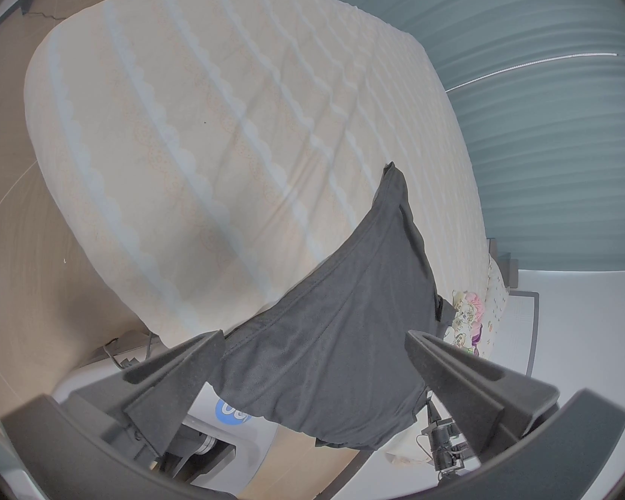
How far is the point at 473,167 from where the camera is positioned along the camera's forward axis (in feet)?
3.812

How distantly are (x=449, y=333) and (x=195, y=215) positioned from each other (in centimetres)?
68.3

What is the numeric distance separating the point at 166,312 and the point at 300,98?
11.29 inches

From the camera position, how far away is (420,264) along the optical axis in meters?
0.392

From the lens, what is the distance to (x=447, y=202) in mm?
536

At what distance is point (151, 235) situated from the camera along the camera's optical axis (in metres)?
0.133

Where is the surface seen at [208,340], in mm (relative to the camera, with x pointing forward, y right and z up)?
(80, -48, -42)

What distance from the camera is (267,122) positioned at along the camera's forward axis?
190 millimetres

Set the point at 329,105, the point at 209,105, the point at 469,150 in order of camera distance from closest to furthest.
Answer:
1. the point at 209,105
2. the point at 329,105
3. the point at 469,150

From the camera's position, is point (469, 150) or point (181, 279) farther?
point (469, 150)

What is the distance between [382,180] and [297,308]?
0.246 metres

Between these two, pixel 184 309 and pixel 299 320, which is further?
pixel 299 320

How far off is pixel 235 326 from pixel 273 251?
8.5cm

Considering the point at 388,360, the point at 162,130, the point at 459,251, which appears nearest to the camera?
the point at 162,130

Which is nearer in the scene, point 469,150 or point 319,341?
point 319,341

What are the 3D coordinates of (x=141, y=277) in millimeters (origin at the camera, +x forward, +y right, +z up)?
(131, -143, -25)

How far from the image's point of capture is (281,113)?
0.199 meters

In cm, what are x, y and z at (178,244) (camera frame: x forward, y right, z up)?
(14.7, -11.4, 0.4)

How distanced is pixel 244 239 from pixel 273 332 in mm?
98

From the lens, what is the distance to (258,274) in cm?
19.1

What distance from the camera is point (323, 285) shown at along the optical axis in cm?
23.0

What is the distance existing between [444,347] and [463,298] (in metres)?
0.674

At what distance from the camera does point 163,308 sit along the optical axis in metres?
0.142
